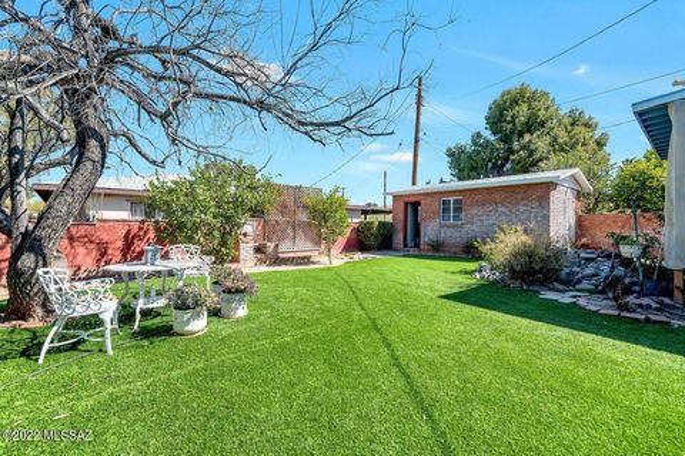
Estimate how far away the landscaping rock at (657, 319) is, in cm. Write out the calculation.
Endpoints: (645, 318), (670, 320)
Physical size ~ 35.0 cm
Apparent size = sqrt((670 - 645)**2 + (320 - 318)**2) = 25 px
Focal length ~ 350 px
Distance = focal length * physical size / apparent size = 350 * 35.0 / 25 = 490.0 cm
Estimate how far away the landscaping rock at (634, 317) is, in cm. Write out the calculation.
Endpoints: (620, 313), (646, 319)
Physical size ~ 37.6 cm
Apparent size = sqrt((646 - 620)**2 + (319 - 313)**2) = 27 px
Distance = focal length * physical size / apparent size = 350 * 37.6 / 27 = 487.4 cm
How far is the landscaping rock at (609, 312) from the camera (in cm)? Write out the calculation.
Endpoints: (597, 311), (619, 313)
Physical size ~ 32.4 cm
Apparent size = sqrt((619 - 597)**2 + (313 - 311)**2) = 22 px
Distance = focal length * physical size / apparent size = 350 * 32.4 / 22 = 515.5 cm
